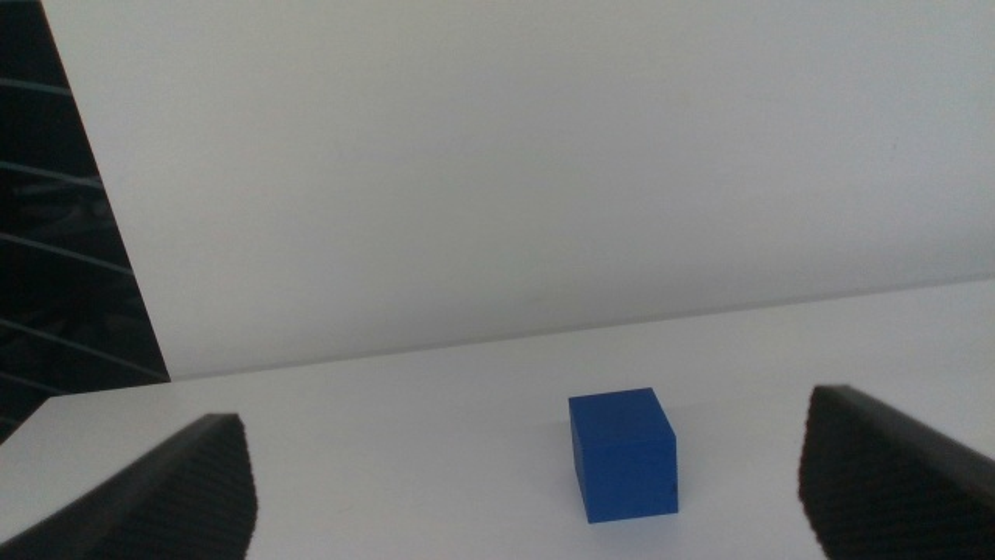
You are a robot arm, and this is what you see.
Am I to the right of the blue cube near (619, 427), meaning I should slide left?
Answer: No
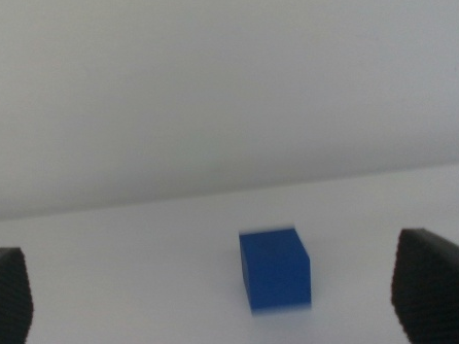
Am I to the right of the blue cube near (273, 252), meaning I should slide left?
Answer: No
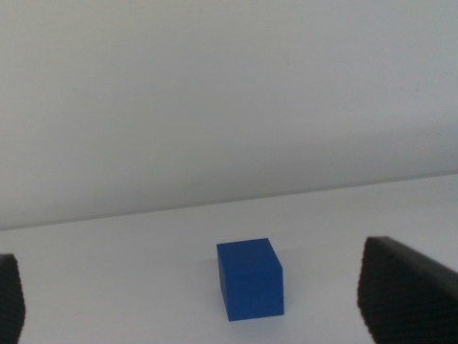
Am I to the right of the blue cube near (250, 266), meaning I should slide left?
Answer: No
